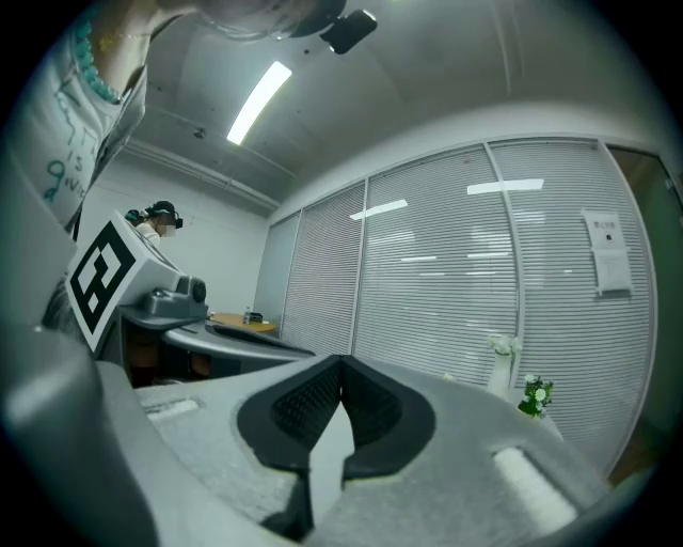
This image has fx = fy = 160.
The estimated depth of the point at x=296, y=173 from the camera is 2.8 meters.
The estimated depth of the point at x=290, y=209 from the camera is 2.5 meters.
The estimated depth of the point at x=310, y=237 from the camera is 2.0 meters.
The estimated depth of the point at x=461, y=245 from the camera is 0.9 meters.
The estimated depth of the point at x=473, y=347 from the camera is 0.7 meters.
The estimated depth of the point at x=323, y=267 from the camera is 1.7 meters.
A string stretched from the point at x=473, y=347 to the point at x=290, y=209 would measure 2.9 meters.
From the point at x=461, y=245 to the point at x=310, y=237 it is 1.6 meters.
